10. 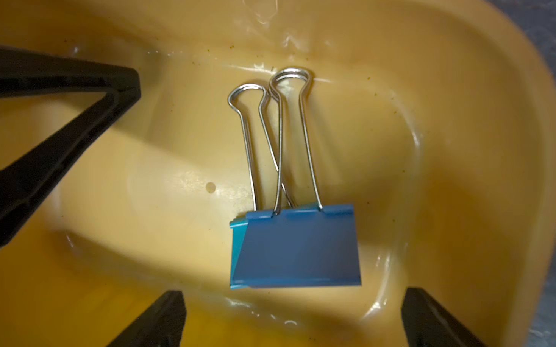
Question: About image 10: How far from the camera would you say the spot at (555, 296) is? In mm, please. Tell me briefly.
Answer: The spot at (555, 296) sits about 123 millimeters away.

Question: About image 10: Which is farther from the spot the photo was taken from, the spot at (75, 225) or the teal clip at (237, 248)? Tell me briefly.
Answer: The spot at (75, 225) is farther.

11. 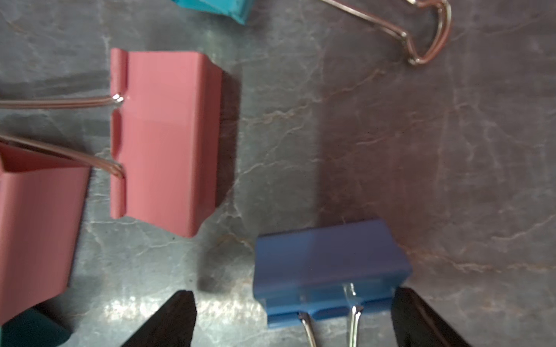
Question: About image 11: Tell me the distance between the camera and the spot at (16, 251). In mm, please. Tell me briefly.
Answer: Its depth is about 94 millimeters.

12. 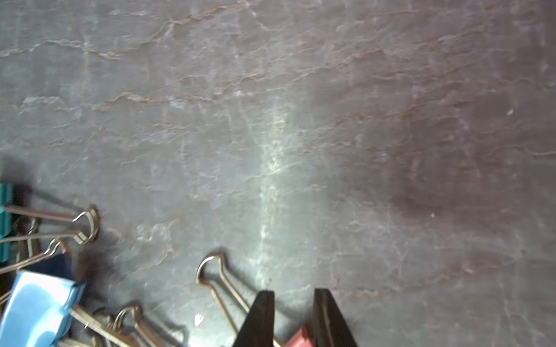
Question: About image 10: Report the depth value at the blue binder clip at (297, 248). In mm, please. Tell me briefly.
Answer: Looks like 122 millimeters.

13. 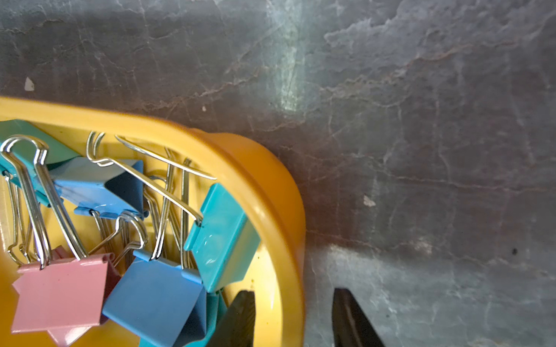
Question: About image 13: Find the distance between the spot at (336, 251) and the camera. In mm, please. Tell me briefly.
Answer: It's roughly 132 millimeters from the lens.

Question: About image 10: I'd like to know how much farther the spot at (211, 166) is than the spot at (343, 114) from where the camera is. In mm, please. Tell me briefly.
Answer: 21 millimeters more distance.

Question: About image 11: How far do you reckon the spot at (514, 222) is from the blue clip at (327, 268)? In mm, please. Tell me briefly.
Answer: 81 millimeters

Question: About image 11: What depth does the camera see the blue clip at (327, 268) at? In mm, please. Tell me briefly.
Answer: Close to 84 millimeters.

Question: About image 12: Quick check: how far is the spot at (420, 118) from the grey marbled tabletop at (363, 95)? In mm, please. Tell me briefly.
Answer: Around 33 millimeters, point to point.

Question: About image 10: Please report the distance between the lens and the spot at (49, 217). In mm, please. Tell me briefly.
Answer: Maybe 177 millimeters.

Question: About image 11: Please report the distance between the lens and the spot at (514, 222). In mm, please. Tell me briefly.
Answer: It's roughly 99 millimeters from the lens.

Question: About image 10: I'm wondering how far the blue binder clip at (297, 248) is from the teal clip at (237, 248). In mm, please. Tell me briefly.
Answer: That's roughly 33 millimeters.

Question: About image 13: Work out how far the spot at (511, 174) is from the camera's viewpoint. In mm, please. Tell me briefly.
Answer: Depth: 102 millimeters.

